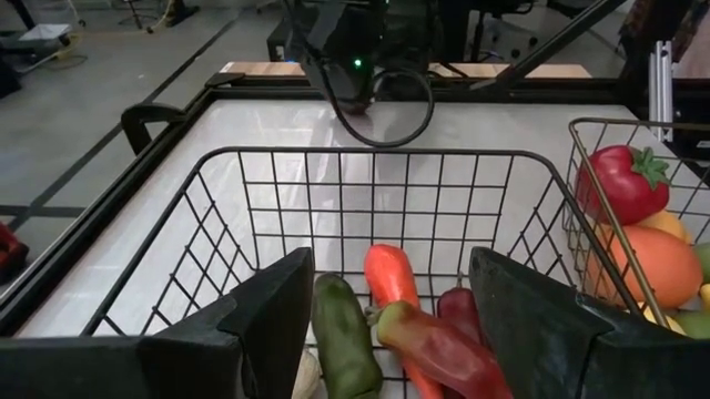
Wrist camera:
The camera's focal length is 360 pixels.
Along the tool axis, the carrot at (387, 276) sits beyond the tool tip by 17 centimetres.
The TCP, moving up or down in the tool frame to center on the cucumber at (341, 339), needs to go 13 centimetres down.
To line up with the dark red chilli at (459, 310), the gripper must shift right.
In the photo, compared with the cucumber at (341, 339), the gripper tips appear higher.
